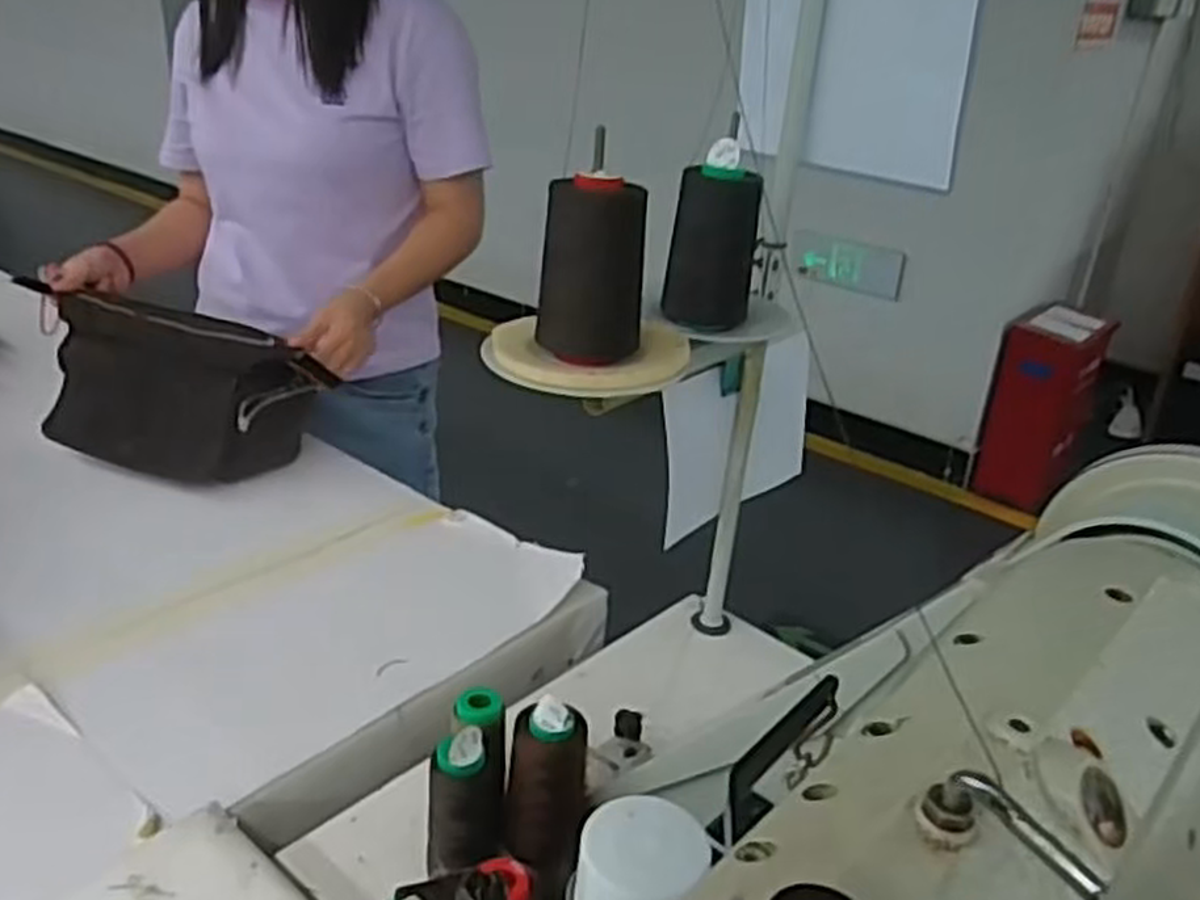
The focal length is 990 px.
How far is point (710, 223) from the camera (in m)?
0.689
